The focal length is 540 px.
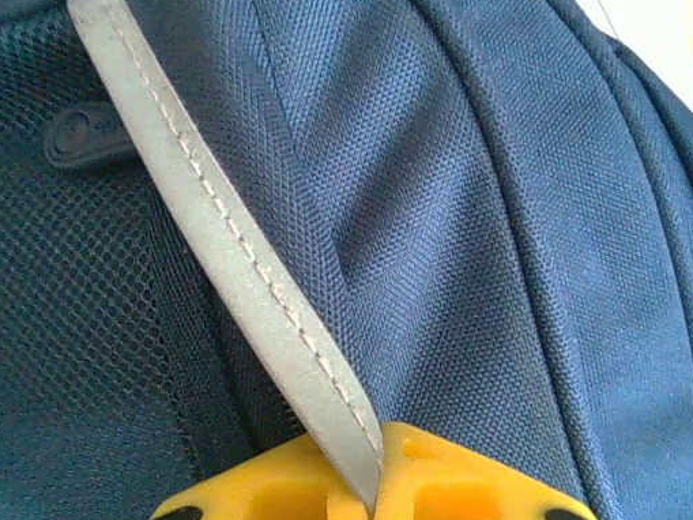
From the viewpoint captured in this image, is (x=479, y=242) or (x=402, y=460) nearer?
(x=402, y=460)

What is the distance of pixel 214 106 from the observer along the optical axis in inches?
3.30

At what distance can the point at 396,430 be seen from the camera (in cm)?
8.6

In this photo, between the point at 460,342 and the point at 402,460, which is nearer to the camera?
the point at 402,460

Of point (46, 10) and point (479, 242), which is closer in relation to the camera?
point (46, 10)

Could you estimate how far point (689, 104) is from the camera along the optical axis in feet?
1.71

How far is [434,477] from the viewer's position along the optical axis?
2.81 inches

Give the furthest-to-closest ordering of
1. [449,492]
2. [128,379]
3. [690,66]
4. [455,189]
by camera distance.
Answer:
[690,66]
[455,189]
[128,379]
[449,492]

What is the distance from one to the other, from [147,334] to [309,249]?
33mm

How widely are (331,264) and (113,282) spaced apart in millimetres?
39

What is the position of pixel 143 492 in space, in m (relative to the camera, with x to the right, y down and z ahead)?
(-0.035, 0.040, 0.093)

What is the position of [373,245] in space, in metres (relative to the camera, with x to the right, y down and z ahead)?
(0.005, -0.003, 0.103)

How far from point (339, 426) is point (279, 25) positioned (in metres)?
0.07

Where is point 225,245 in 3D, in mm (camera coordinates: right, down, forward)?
(-17, -2, 74)

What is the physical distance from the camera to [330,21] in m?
0.11

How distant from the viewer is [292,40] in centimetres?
10.3

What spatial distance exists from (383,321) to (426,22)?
2.70 inches

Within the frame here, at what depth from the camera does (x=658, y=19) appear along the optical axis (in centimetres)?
51.8

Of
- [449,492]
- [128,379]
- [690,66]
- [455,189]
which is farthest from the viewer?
[690,66]

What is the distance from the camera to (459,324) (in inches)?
4.34

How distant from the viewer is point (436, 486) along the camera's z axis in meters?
0.07

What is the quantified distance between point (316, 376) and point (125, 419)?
0.04m

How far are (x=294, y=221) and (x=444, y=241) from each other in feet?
0.13
